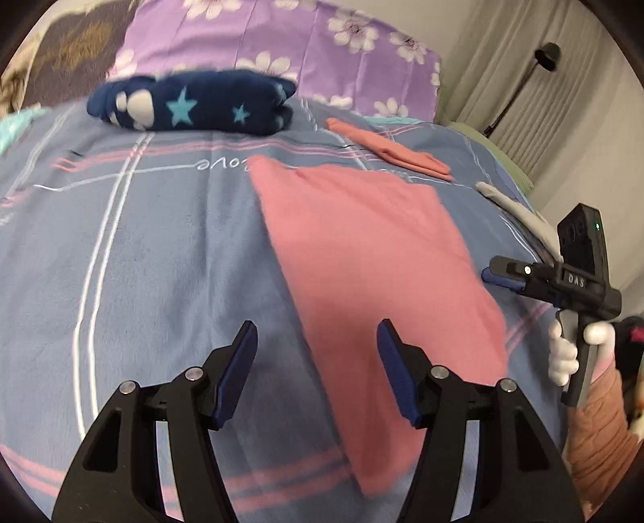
Figure out the depth difference between the spot at pixel (x=508, y=194) and the closer spot at pixel (x=183, y=392)
A: 58 cm
B: 30 cm
C: 113 cm
D: 220 cm
A

Given the spot at pixel (x=521, y=244) and the spot at pixel (x=106, y=254), return the one farther from the camera.
A: the spot at pixel (x=521, y=244)
B: the spot at pixel (x=106, y=254)
A

Less than 9.4 cm between the lens and the spot at pixel (x=184, y=306)?
A: Yes
B: No
B

How far back from the lens is the spot at pixel (x=342, y=303)?
A: 9 cm
B: 17 cm
C: 5 cm
B

What's the depth to the spot at pixel (x=187, y=303)?
A: 14 cm
B: 21 cm
A

How far do you reckon the spot at pixel (x=106, y=254) is from the spot at pixel (x=508, y=194)?
A: 27 cm
B: 52 cm
C: 192 cm
D: 99 cm
D

